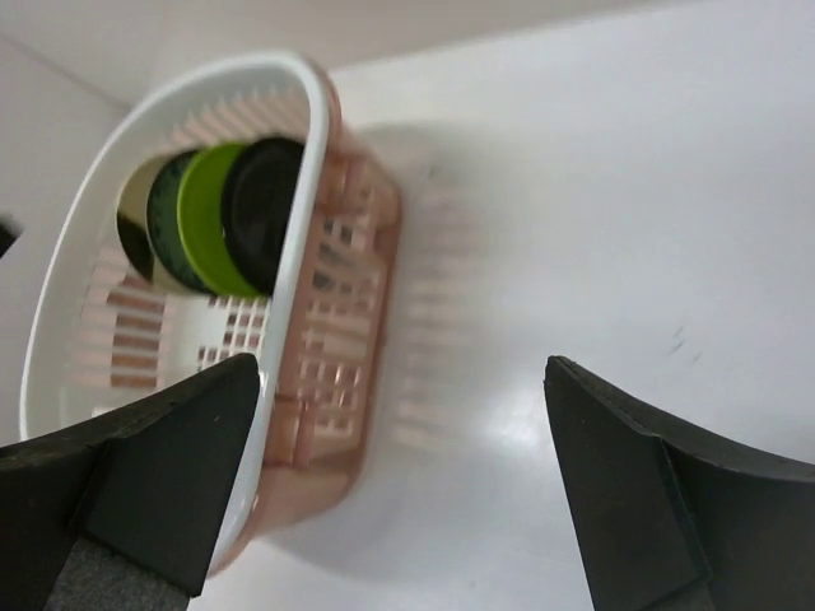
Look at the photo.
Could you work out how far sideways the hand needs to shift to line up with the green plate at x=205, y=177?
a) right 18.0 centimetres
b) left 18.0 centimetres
b) left 18.0 centimetres

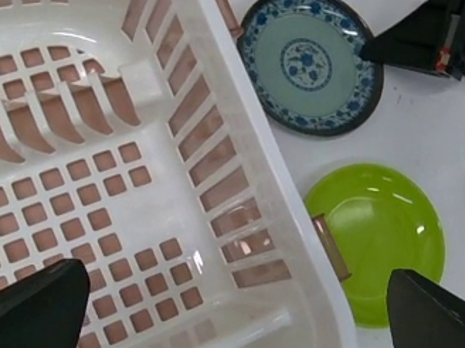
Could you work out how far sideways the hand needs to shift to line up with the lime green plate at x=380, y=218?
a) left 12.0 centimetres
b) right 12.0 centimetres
b) right 12.0 centimetres

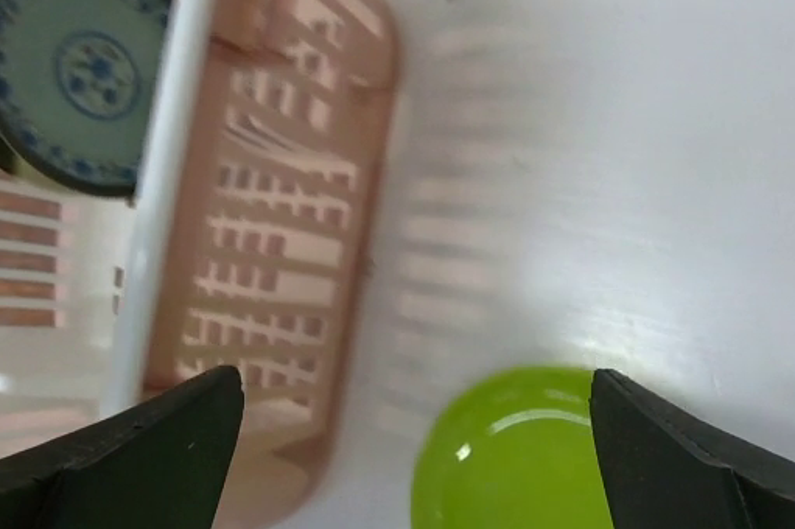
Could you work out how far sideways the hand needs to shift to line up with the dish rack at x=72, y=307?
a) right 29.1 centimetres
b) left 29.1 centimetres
b) left 29.1 centimetres

